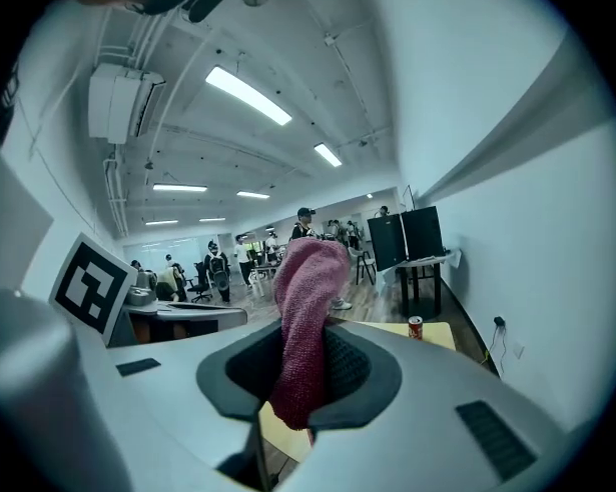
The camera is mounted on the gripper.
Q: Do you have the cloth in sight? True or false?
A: true
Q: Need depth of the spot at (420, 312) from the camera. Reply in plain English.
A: Roughly 1.54 m from the viewpoint.
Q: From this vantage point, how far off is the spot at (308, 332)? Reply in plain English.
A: Estimated at 0.08 m.
